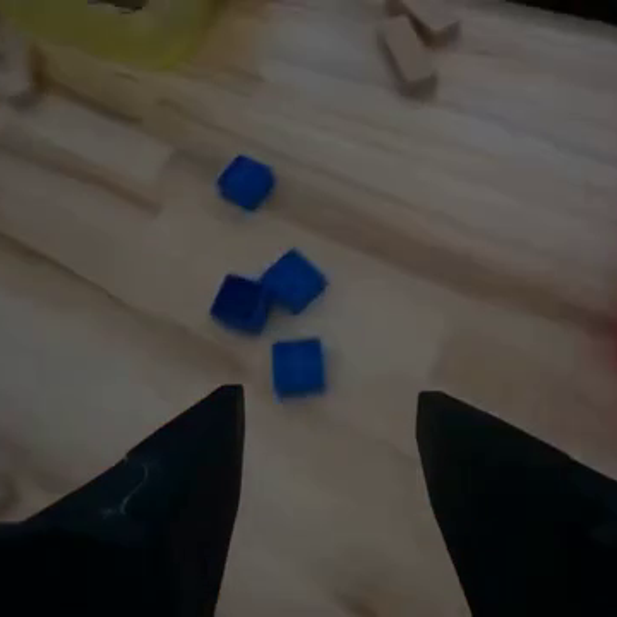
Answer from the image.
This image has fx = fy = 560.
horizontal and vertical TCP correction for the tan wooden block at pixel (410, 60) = right: 3.7 inches, up: 3.5 inches
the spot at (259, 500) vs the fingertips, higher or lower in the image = lower
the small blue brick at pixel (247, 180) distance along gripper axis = 13.0 inches
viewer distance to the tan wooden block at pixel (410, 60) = 18.2 inches
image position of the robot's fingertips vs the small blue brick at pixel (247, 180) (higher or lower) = lower
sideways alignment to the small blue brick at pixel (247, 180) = left: 1.5 inches
